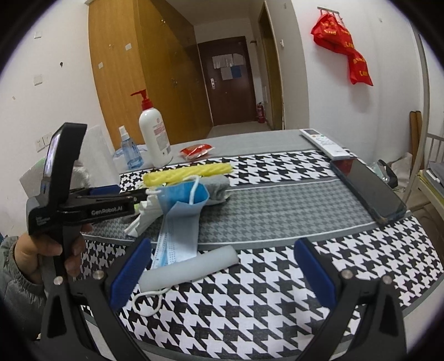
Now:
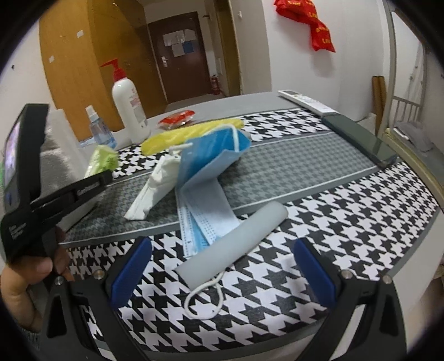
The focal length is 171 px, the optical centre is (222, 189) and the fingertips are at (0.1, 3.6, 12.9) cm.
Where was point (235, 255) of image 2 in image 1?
[180, 279]
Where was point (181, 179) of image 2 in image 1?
[163, 211]
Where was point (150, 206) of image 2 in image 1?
[139, 224]
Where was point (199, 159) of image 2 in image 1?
[173, 200]
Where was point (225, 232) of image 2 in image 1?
[182, 260]
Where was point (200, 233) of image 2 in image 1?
[166, 255]
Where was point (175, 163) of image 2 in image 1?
[155, 199]
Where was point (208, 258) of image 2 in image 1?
[159, 274]
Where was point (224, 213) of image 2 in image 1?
[189, 245]
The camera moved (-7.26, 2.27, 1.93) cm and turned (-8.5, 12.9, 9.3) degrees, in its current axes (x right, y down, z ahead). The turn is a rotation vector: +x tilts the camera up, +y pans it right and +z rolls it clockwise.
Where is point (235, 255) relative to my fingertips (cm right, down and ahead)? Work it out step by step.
In image 1: (180, 279)
Lens distortion: significant, but it mostly cancels in the depth
With the camera's turn undone = (180, 279) rotated by (8.5, -12.9, -9.3) degrees = (154, 262)
Parallax in x = 154 − 235 = -81 px
Pixels from centre = 154 − 222 = -68 px
Depth = (focal length × move right − pixels from centre × move ahead) / parallax = (171 × (-7.26) − (-68) × 1.93) / (-81) = (-1241.46 − (-131.24)) / (-81) = -1110.22 / (-81) = 13.7 cm
Right of the camera ≈ 1.1 cm
Down from the camera ≈ 5.6 cm
Offset = (right, down, depth) − fingertips = (1.1, 5.6, 13.7) − (0.1, 3.6, 12.9) = (1.0, 2.0, 0.8) cm
Is that point where the fingertips would close? no
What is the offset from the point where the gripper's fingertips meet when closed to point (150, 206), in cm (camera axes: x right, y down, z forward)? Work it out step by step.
In image 1: (139, 224)
Lens distortion: too large to triangulate
Depth by eye ≈ 16.9 cm
Right of the camera ≈ -7.6 cm
Down from the camera ≈ 1.8 cm
Offset = (right, down, depth) − fingertips = (-7.6, 1.8, 16.9) − (0.1, 3.6, 12.9) = (-7.7, -1.8, 4.0) cm
Is that point where the fingertips would close? no
